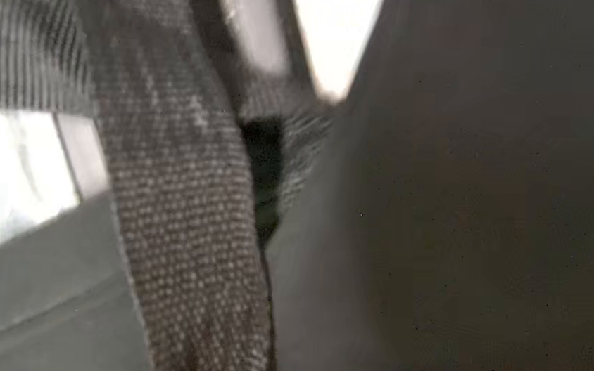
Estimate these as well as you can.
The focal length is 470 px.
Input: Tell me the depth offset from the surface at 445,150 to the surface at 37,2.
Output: -2 cm
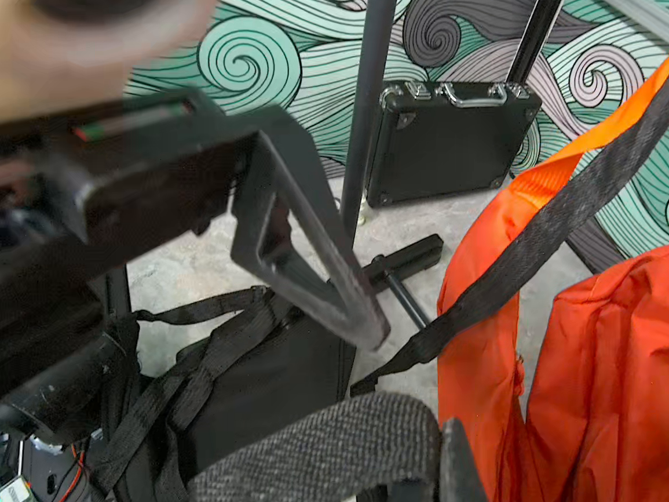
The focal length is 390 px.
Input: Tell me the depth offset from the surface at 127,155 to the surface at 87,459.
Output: 33 cm
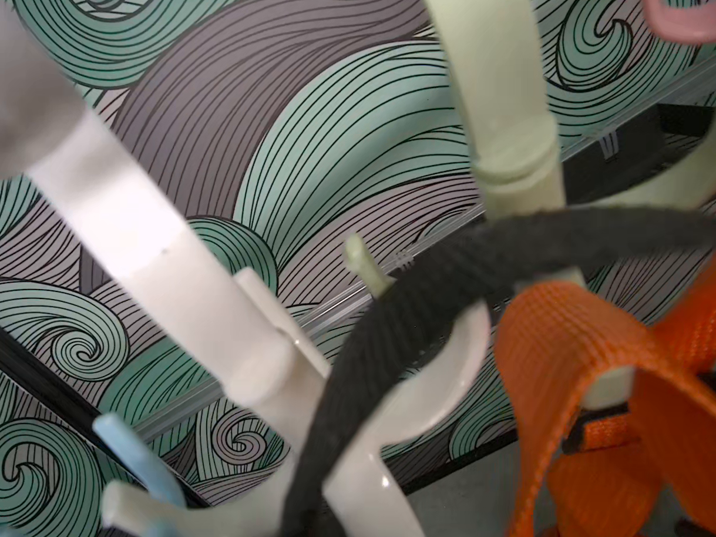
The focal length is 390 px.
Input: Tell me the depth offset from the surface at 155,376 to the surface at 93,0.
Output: -17 cm
